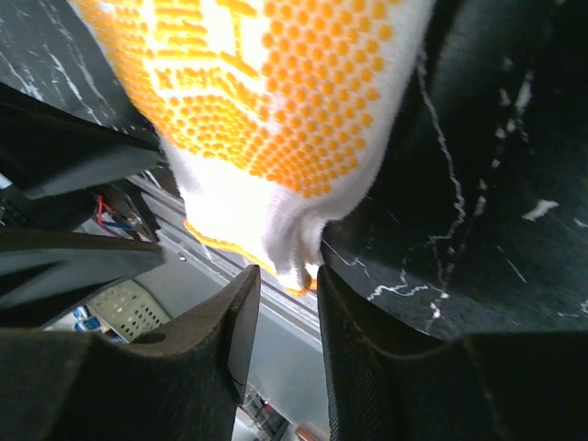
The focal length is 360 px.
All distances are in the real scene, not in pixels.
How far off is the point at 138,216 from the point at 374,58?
278 millimetres

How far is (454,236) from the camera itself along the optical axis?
111mm

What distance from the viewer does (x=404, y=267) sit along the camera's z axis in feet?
0.449

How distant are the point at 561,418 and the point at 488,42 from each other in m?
0.068

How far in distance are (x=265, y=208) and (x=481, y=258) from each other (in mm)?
72

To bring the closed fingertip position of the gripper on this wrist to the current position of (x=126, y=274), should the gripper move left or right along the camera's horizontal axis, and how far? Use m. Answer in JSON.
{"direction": "left", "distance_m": 0.068}

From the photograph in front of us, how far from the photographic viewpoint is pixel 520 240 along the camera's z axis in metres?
0.096

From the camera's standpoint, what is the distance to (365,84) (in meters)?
0.078

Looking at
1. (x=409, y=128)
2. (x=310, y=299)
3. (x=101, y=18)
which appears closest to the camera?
(x=409, y=128)

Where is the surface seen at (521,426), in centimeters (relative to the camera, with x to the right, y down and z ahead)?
(1.8, 1.6, 2.8)

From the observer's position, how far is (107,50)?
0.133 m

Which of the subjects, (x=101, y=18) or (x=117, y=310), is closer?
(x=101, y=18)

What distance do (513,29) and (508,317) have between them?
9.1 cm

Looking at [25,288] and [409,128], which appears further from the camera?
[25,288]

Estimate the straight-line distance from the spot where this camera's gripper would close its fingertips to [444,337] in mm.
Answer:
72

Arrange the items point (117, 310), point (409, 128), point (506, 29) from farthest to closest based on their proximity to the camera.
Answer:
1. point (117, 310)
2. point (409, 128)
3. point (506, 29)

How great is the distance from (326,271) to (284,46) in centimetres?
7.7

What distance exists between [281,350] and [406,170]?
26.8 cm

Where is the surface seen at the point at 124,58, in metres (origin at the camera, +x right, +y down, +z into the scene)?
(-0.058, -0.057, 0.122)

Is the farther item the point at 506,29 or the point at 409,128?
the point at 409,128

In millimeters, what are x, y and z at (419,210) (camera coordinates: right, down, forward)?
(39, -4, 113)

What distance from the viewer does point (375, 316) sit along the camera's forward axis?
0.090 metres

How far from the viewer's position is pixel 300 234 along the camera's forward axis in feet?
0.460

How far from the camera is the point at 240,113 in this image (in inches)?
4.20

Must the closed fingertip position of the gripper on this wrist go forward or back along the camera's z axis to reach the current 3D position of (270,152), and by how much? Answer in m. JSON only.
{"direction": "back", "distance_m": 0.041}

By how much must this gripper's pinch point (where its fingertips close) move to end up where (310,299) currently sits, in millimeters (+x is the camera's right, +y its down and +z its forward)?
(12, 26, 68)

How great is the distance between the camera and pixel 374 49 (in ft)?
0.235
